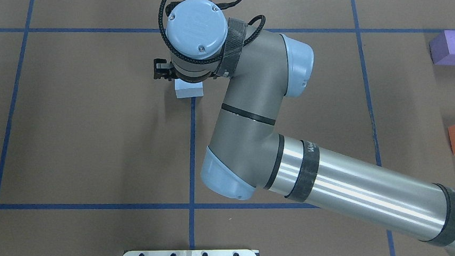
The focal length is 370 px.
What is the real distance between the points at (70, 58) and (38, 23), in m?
0.125
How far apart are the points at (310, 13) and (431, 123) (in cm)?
37.0
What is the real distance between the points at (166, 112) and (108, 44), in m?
0.221
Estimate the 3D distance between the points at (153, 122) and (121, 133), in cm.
7.2
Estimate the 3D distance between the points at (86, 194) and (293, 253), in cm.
43.1
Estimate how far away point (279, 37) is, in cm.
48.1
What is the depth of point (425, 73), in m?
0.863
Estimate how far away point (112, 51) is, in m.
0.883
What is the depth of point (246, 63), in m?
0.472
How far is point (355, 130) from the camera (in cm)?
81.7
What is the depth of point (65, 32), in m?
0.894
